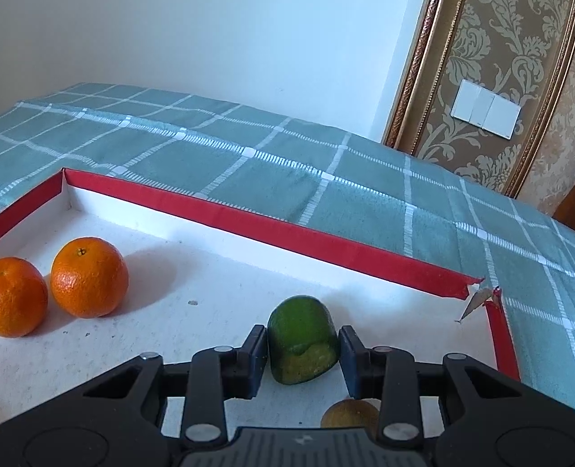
From where this photo was taken, how far away is the small brown fruit located at <346, 414>?

4.8 in

Estimate how far the small brown fruit located at <346, 414> lies from the point at <232, 249> in the physical scene.

5.0 in

Of the two, the point at <512, 185> and the point at <475, 103>, which one is farther back?

the point at <512, 185>

